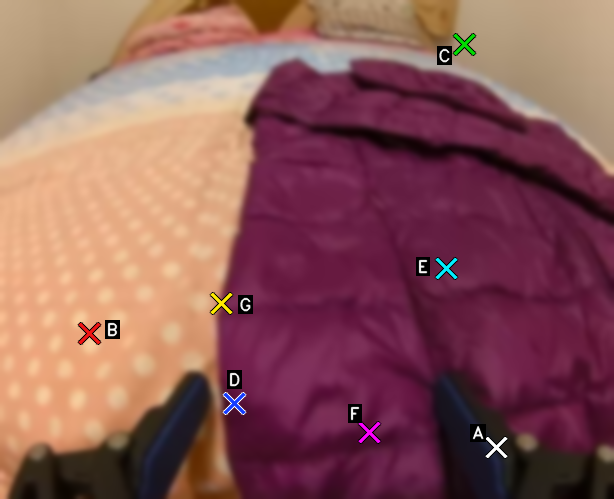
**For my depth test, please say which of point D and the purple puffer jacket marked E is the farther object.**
The purple puffer jacket marked E

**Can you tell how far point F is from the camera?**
About 0.093 meters

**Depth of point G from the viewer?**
About 0.140 meters

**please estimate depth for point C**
About 1.613 meters

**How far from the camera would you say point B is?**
About 0.132 meters

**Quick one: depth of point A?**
About 0.058 meters

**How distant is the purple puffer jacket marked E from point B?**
About 0.185 meters

